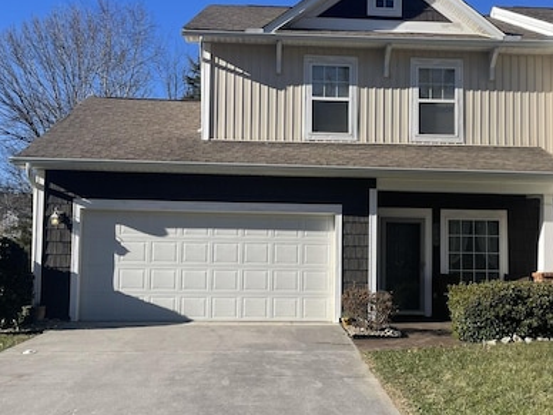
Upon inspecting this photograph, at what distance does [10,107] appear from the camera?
2661 cm

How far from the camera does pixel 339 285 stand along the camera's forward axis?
487 inches

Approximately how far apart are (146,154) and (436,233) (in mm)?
6275

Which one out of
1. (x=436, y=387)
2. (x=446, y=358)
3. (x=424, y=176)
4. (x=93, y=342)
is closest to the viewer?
(x=436, y=387)

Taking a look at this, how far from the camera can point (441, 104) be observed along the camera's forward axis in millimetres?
13748

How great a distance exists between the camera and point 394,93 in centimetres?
1370

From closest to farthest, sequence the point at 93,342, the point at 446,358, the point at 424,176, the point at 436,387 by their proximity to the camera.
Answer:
the point at 436,387 → the point at 446,358 → the point at 93,342 → the point at 424,176

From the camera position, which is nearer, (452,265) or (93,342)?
(93,342)

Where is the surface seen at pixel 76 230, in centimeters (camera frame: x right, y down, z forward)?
(-378, 44, 1267)

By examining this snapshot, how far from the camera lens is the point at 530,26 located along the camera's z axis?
14.4 metres

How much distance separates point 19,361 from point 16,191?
67.4 feet

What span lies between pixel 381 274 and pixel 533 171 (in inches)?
151

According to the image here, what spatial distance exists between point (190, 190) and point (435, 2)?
6.66m

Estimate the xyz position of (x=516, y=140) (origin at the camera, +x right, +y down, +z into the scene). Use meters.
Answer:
(5.14, -1.44, 13.62)

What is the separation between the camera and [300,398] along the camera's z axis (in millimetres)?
6952

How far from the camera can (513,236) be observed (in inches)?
546

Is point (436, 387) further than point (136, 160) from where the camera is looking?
No

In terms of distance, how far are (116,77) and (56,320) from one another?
1707 centimetres

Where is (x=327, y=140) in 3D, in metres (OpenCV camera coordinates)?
(1.07, -1.40, 13.64)

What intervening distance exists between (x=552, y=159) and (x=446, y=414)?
8.53 meters

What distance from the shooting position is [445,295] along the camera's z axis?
13.5 m

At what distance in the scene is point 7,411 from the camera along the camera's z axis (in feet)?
21.6

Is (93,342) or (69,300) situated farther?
(69,300)
